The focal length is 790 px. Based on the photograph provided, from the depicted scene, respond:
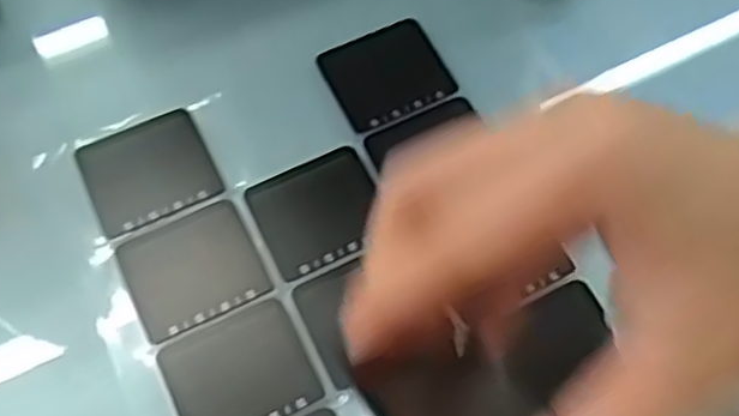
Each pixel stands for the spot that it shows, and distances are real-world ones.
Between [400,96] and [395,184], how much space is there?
0.589 ft

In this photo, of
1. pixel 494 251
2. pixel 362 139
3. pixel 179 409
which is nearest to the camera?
pixel 494 251

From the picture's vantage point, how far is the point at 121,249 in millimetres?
355

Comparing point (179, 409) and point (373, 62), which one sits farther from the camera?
point (373, 62)

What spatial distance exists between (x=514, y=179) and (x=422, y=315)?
38mm

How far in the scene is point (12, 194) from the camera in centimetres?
48.0

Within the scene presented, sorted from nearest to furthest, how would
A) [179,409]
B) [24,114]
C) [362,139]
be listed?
[179,409] < [362,139] < [24,114]

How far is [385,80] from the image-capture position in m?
0.38

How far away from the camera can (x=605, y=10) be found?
0.57m

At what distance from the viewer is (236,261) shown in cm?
35.0

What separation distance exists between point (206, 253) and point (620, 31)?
1.216 feet

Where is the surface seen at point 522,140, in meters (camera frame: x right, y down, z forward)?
(0.036, -0.016, 0.184)

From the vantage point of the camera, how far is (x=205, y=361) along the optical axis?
0.33 meters

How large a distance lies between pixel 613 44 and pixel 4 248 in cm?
43.2

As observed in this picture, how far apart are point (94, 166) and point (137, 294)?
0.220 feet

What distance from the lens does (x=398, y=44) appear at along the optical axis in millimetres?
390

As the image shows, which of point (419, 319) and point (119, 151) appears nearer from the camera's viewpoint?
point (419, 319)

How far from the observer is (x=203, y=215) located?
362mm

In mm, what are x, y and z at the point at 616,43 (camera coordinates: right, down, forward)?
(186, -123, 584)

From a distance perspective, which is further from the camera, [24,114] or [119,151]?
[24,114]

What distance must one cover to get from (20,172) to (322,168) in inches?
8.48

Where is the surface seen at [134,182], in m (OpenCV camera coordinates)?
(-0.104, -0.011, 0.370)

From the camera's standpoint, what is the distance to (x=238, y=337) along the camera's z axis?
33.3cm
